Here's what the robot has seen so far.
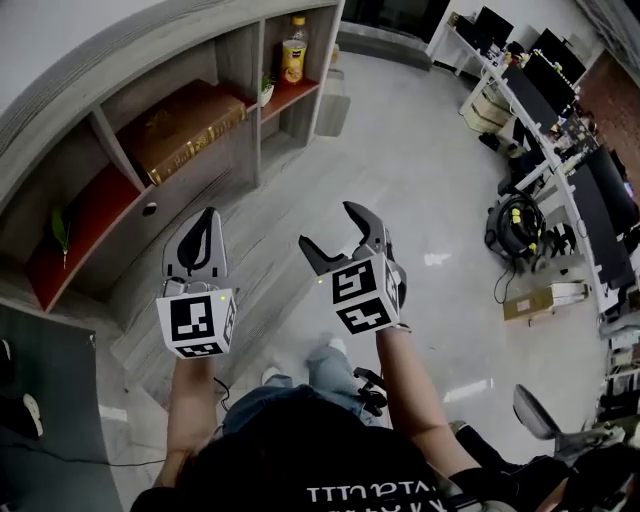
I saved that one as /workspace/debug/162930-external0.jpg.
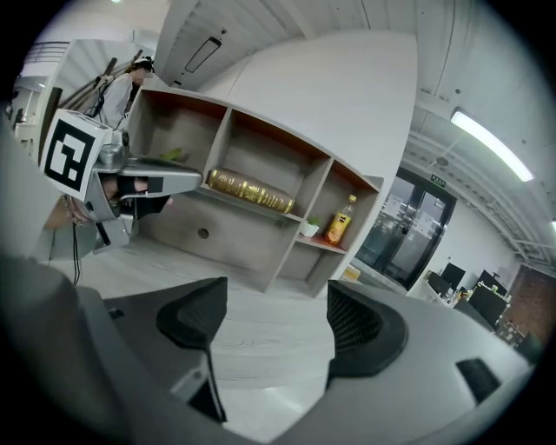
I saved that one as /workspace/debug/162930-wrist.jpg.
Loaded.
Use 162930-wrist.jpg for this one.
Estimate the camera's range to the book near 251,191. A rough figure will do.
31cm

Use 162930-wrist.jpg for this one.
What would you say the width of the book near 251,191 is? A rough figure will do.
5cm

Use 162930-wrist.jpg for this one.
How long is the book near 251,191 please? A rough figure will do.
23cm

